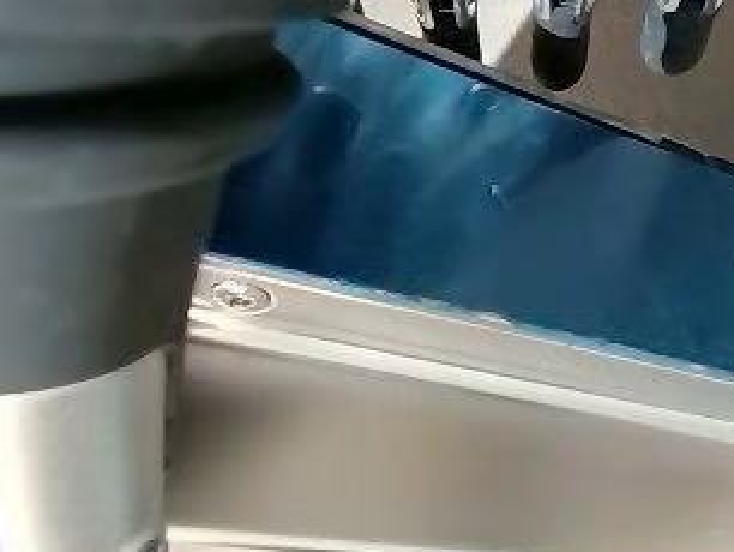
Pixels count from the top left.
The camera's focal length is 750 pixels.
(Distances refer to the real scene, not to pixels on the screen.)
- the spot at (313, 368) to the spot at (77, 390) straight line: 4.7 cm
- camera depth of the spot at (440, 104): 11.6 cm
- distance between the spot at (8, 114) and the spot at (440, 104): 7.4 cm
